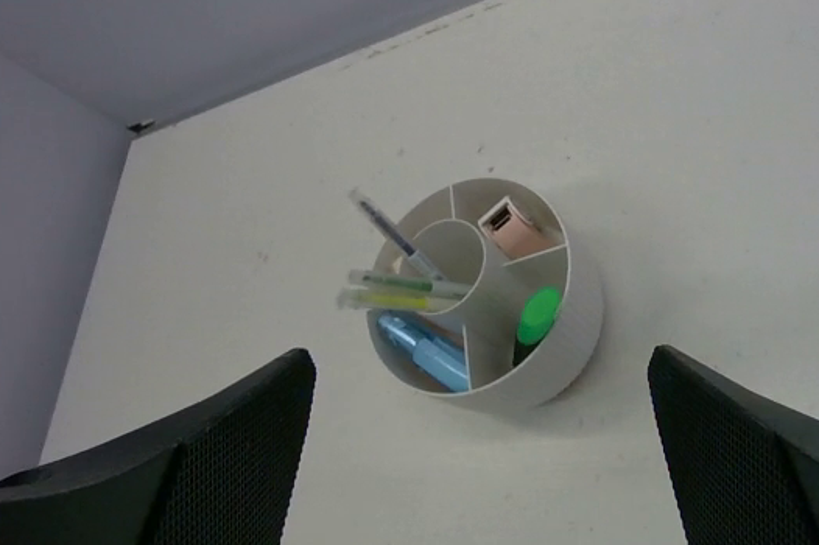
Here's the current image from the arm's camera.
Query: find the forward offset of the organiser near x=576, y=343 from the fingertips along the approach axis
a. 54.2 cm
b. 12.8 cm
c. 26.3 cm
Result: b
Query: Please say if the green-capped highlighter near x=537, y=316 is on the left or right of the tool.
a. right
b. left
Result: a
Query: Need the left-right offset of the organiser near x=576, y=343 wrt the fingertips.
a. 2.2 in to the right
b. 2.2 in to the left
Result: a
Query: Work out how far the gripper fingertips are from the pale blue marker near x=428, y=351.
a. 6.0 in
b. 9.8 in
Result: b
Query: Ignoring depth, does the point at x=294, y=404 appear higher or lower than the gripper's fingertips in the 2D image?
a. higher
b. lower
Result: b
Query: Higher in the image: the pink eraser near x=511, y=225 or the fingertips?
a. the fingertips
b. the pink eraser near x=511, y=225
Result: b
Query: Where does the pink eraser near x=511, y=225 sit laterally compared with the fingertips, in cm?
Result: 1.7 cm to the right
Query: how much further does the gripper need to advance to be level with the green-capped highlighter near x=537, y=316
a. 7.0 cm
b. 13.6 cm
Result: b
